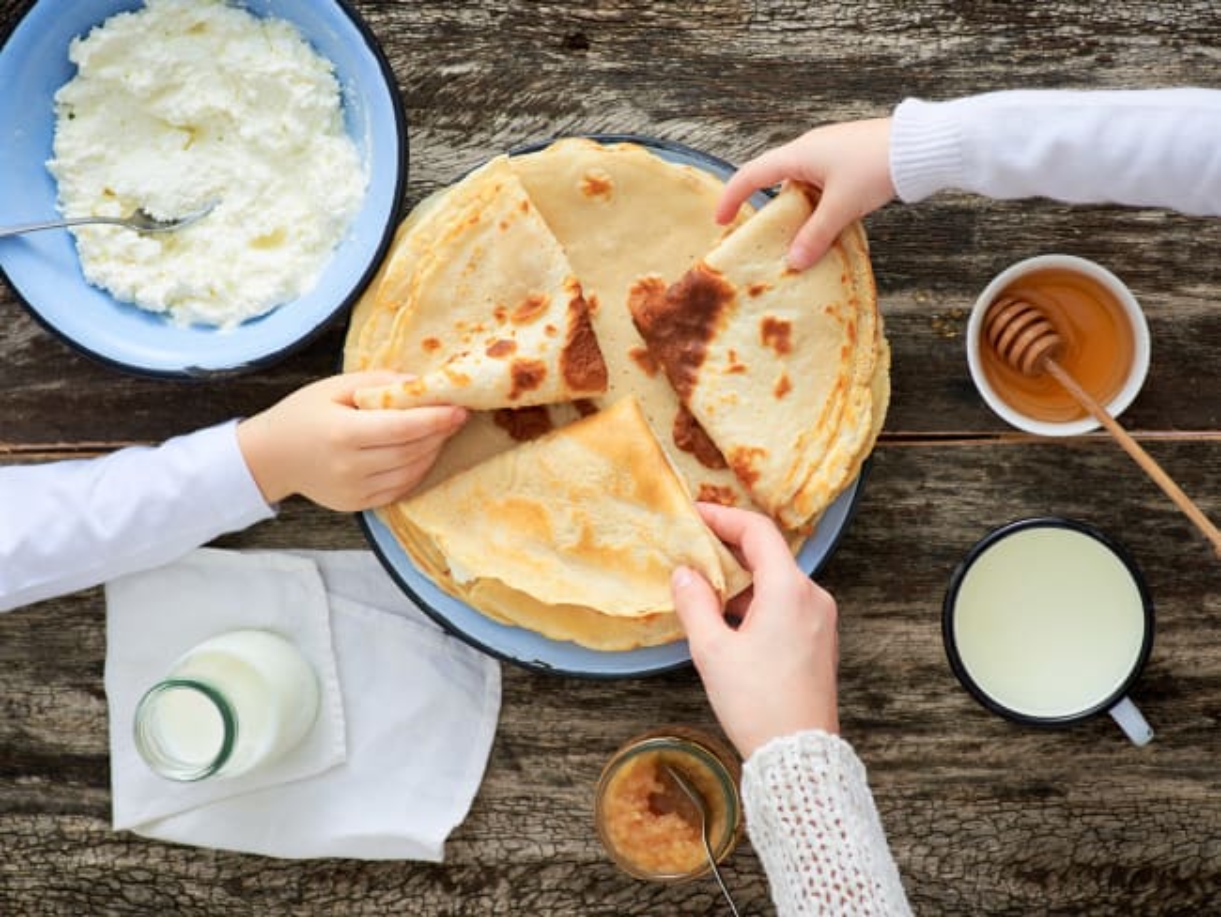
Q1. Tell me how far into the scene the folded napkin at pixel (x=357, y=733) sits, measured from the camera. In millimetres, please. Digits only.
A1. 831

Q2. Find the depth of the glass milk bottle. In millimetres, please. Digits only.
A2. 781

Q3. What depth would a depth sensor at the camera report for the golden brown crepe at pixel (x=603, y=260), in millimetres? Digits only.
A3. 778

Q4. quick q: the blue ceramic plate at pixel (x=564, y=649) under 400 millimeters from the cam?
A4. No.

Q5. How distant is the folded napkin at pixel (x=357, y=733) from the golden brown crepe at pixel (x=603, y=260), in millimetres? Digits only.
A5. 254

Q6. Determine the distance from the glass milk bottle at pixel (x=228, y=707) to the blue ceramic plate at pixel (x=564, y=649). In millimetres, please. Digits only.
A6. 152

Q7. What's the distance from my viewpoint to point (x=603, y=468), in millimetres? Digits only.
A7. 751

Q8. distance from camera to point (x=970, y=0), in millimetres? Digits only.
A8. 815

